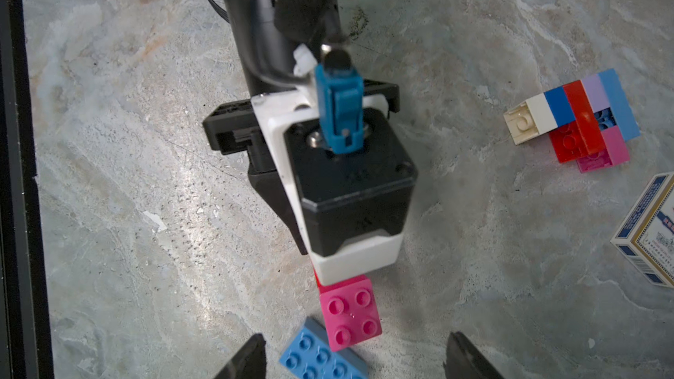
Would you say the blue brick at column 335, row 373 is less than 10 centimeters from the gripper's fingertips? Reply YES or NO.
NO.
